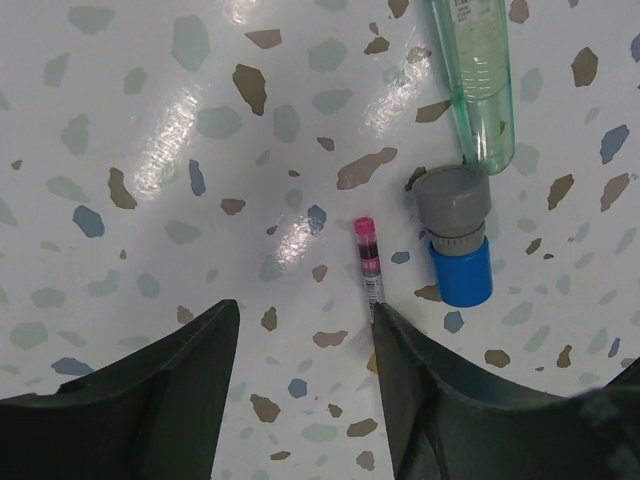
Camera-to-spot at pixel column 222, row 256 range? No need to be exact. ~191 mm
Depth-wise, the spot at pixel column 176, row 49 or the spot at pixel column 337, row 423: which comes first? The spot at pixel column 176, row 49
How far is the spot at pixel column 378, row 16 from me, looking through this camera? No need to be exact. ~154 mm
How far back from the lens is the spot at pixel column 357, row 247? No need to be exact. ~198 mm
